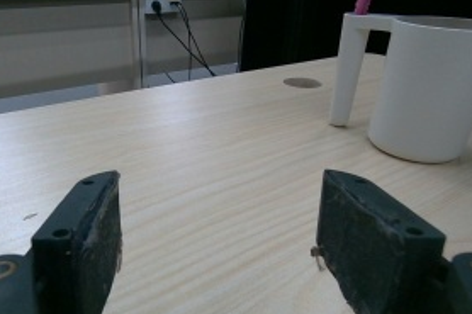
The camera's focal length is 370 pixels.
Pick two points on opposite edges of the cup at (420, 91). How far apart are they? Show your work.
Real size: about 11.7 cm
Opposite edges: (411, 160), (431, 17)
Apparent size = sqrt((431 - 411)^2 + (160 - 17)^2) = 144 px
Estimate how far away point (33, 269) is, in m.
0.068
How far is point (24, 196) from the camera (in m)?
0.240
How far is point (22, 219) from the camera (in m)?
0.219
